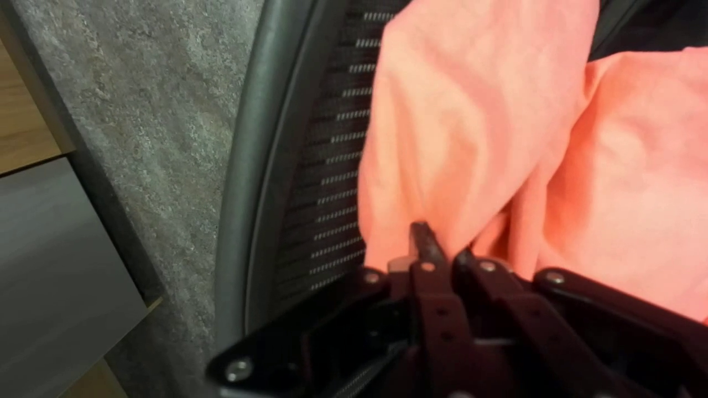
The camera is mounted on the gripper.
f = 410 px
### Compare the depth of point (402, 267) and point (546, 121). Which is farther?
Point (546, 121) is farther.

### Tell me the distance from the viewpoint to the garment at (486, 82).
The garment at (486, 82) sits about 15.5 centimetres away.

### Estimate the camera's range to point (145, 271).
Roughly 163.3 centimetres from the viewpoint.

### Depth-wise, how much farther is point (191, 171) than point (596, 48)?
115.7 centimetres behind.

### Camera-to-point (72, 134) range?
Somewhere near 143.4 centimetres.

